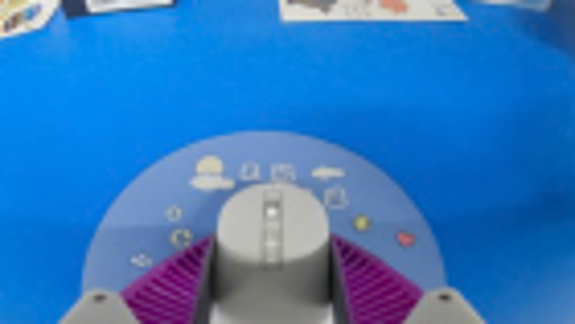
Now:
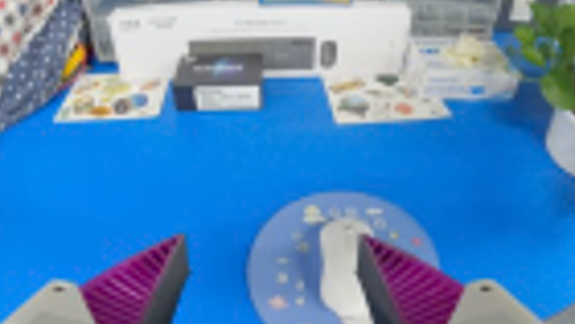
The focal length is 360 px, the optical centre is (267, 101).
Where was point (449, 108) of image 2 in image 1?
[462, 9]
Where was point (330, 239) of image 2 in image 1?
[236, 225]
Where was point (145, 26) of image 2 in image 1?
out of view
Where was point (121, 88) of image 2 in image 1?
[21, 1]
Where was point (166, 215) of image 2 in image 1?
[10, 166]
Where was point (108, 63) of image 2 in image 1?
out of view
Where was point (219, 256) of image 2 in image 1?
[58, 237]
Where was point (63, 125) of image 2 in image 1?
out of view
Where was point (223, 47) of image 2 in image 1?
out of view
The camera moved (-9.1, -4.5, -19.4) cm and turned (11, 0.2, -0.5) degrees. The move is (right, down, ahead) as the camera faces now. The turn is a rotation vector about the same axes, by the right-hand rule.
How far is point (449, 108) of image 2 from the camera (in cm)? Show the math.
Match in image 1: (462, 9)
Lens distortion: too large to triangulate
Depth by eye ≈ 57.4 cm
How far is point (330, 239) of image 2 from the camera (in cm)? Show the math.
Match in image 1: (236, 225)
Lens distortion: too large to triangulate
Depth by eye ≈ 37.3 cm
